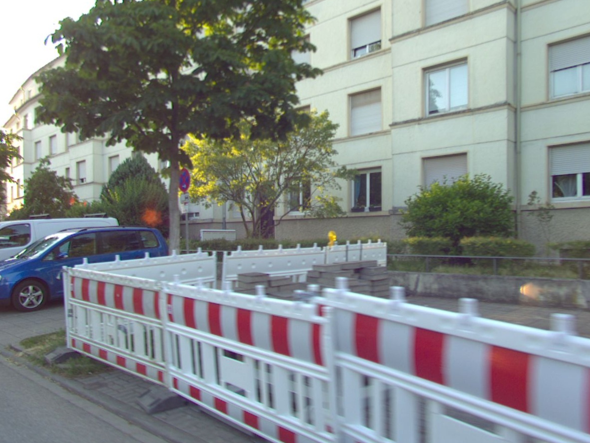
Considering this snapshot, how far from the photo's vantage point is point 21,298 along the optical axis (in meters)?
9.74

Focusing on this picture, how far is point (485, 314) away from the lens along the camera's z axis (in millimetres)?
7549

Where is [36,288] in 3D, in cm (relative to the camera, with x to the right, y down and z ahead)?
(-521, 131, 990)

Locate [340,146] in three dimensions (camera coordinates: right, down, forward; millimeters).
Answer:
(1851, -2967, 20424)

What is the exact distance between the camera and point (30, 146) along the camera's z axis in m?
45.6

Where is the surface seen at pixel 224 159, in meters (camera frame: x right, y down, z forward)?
(-2.05, -1.76, 14.65)

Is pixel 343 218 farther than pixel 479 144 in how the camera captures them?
Yes

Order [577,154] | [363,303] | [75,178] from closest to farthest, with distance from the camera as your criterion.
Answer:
[363,303], [577,154], [75,178]

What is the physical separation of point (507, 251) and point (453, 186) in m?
4.47

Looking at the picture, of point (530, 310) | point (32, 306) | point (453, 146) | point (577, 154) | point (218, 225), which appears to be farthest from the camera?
point (218, 225)

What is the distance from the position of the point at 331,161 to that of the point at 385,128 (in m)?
2.90

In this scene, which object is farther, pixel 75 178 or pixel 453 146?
pixel 75 178

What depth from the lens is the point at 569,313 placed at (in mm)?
7631

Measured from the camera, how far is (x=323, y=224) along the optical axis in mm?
21008

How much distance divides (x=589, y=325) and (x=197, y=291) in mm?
5346

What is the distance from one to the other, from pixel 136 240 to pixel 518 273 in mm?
8191

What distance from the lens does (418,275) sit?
33.0ft

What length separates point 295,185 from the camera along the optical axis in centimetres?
2024

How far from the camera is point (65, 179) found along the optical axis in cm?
3272

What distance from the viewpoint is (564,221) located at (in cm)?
1459

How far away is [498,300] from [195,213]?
2005cm

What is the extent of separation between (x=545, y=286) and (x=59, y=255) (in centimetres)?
928

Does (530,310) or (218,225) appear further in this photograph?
(218,225)
